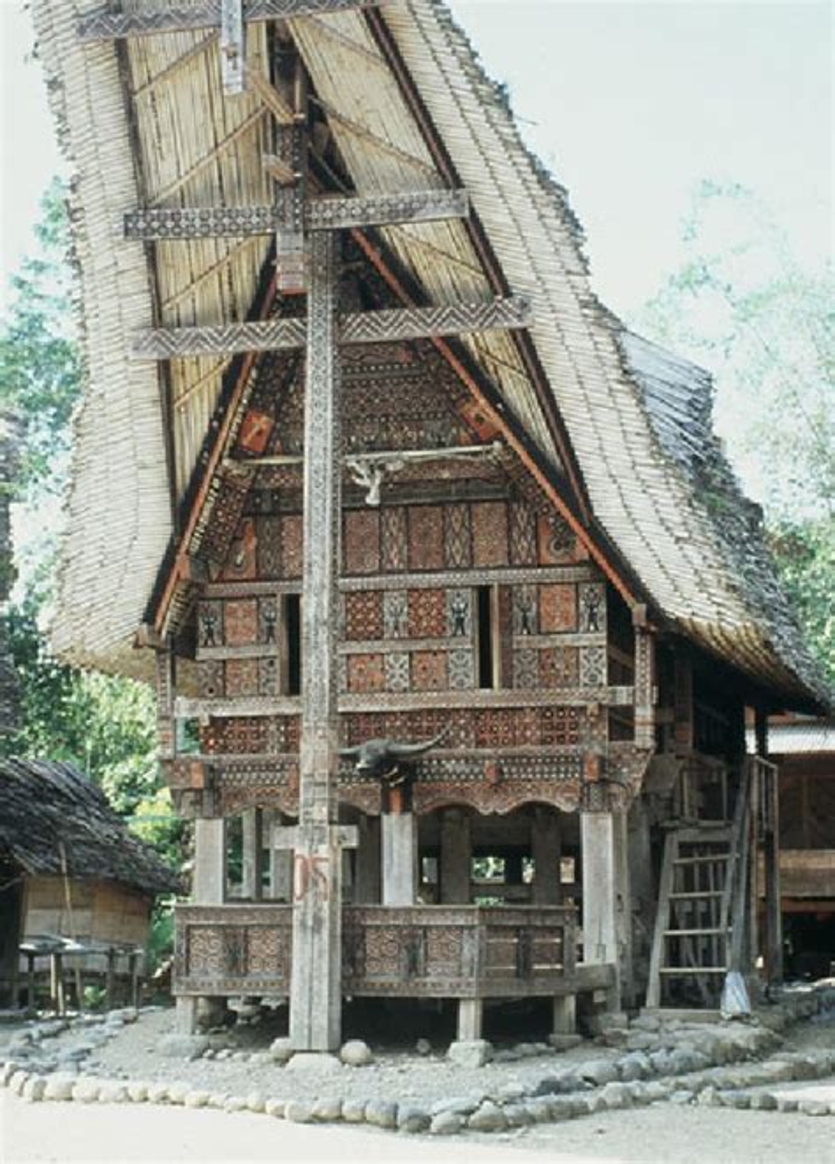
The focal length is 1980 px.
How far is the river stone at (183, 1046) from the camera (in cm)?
1469.9
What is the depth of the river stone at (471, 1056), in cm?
1382.0
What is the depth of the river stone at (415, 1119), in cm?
1144.5
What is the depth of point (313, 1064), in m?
13.523
